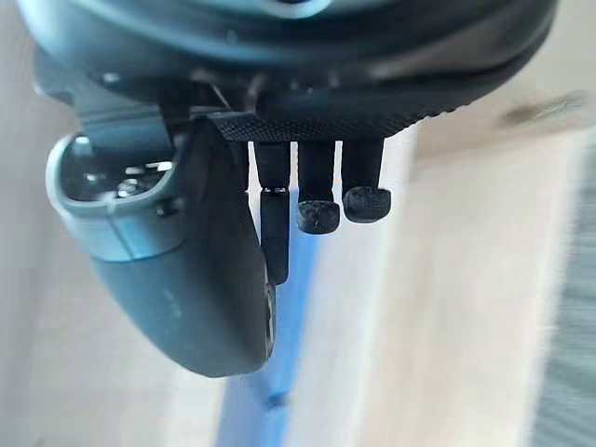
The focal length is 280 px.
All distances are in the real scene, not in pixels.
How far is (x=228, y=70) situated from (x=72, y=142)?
0.087 feet

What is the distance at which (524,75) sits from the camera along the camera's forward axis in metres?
0.388

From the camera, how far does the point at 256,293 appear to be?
67 mm

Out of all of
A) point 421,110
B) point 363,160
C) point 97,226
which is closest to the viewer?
point 97,226

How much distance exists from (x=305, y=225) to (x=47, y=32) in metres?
0.101

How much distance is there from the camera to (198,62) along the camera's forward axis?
0.134ft

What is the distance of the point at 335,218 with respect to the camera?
12.8 centimetres

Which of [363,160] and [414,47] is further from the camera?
[363,160]

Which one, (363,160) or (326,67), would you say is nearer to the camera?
(326,67)

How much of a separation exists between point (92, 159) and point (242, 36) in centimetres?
2.9

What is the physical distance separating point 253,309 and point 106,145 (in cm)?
4.4

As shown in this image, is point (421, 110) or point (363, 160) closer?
point (421, 110)

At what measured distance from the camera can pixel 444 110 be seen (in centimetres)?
6.2

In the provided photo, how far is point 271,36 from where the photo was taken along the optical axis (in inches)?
1.52

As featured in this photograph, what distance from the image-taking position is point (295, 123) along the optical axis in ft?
0.265

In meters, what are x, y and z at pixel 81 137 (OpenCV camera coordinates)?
(-0.035, -0.014, 0.044)

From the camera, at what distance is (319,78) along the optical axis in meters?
0.046

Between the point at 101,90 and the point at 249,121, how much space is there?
41 mm

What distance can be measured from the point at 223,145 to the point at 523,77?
508mm

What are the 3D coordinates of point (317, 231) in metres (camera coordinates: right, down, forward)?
(0.007, 0.002, 0.127)

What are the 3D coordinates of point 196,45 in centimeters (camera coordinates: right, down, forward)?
(-1.4, -2.5, 3.8)

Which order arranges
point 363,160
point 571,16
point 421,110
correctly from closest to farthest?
point 421,110, point 363,160, point 571,16

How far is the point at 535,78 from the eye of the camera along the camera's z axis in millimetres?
391
